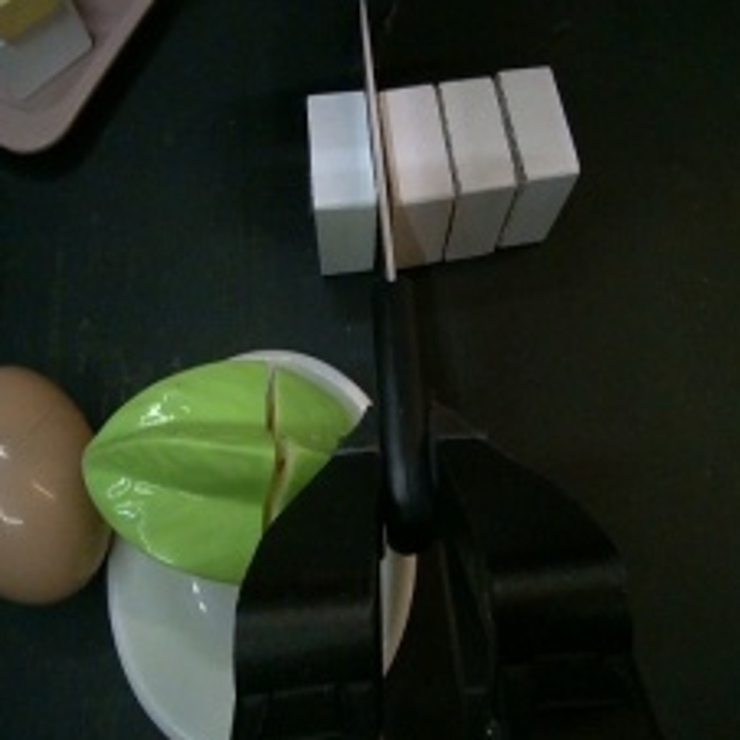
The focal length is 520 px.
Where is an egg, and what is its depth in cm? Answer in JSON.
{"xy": [21, 479], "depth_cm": 14.0}
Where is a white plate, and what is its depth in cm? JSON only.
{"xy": [165, 643], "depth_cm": 15.7}
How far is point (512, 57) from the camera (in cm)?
23.7
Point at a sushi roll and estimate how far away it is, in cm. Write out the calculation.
Location: (499, 168)
Edge pixels: (453, 169), (511, 166)
Apparent span = √((511 − 453)² + (169 − 166)²) = 58 px
Physical span ≈ 1.9 cm
Distance = focal length × physical span / apparent span = 520 × 1.9 / 58 = 17.0 cm
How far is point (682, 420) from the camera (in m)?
0.20
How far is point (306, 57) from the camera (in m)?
0.23
